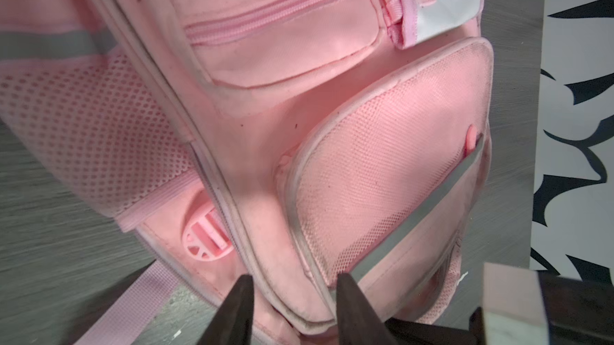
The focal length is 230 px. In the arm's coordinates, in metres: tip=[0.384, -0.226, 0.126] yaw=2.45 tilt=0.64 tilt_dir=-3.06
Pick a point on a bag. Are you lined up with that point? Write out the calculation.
Bag: at (255, 103)
Spot straight below the gripper: (257, 255)
Gap right in the picture ≈ -0.007 m
Gap up in the picture ≈ 0.073 m
Picture right, in the arm's axes = (cos(yaw), sin(yaw)) = (cos(2.45), sin(2.45)) = (-0.770, 0.638)
Picture up, in the arm's axes = (-sin(yaw), cos(yaw)) = (-0.638, -0.770)
Move = gap right × picture right + gap up × picture up = -0.007 × (-0.770, 0.638) + 0.073 × (-0.638, -0.770) = (-0.041, -0.061) m
New position = tip + move = (0.384, -0.226) + (-0.041, -0.061) = (0.343, -0.287) m
Length of the move = √((-0.041)² + (-0.061)²) = 0.073 m
Lined up (within 0.02 m)? 0.073 ≥ 0.02, so no
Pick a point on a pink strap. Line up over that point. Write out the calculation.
Pink strap: at (123, 321)
Spot straight below the gripper: (257, 255)
Gap right in the picture ≈ -0.070 m
Gap up in the picture ≈ -0.059 m
Picture right, in the arm's axes = (cos(yaw), sin(yaw)) = (cos(2.45), sin(2.45)) = (-0.770, 0.638)
Picture up, in the arm's axes = (-sin(yaw), cos(yaw)) = (-0.638, -0.770)
Move = gap right × picture right + gap up × picture up = -0.070 × (-0.770, 0.638) + (-0.059) × (-0.638, -0.770) = (0.092, 0.001) m
New position = tip + move = (0.384, -0.226) + (0.092, 0.001) = (0.476, -0.225) m
Length of the move = √(0.092² + 0.001²) = 0.092 m
Lined up to begin with (within 0.02 m)? 0.092 ≥ 0.02, so no
